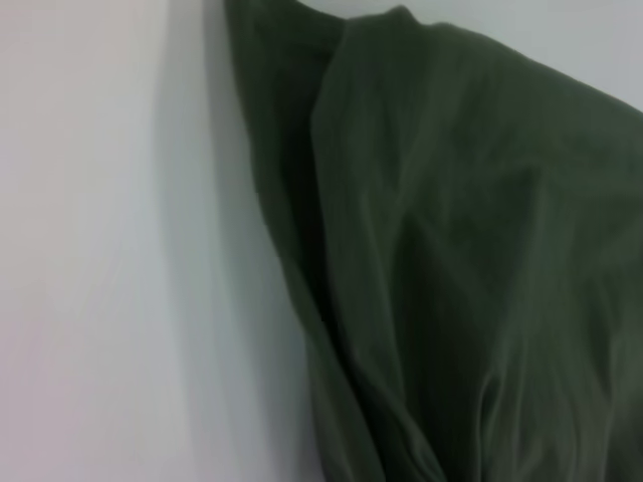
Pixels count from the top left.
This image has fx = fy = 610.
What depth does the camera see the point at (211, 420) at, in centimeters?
19.3 centimeters
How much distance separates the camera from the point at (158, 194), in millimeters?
196 millimeters
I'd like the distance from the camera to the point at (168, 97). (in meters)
0.204 meters
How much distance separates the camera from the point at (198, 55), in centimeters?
21.4 centimeters
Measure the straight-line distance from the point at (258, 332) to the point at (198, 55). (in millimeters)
98 millimeters
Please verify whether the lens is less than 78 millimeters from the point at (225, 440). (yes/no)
no
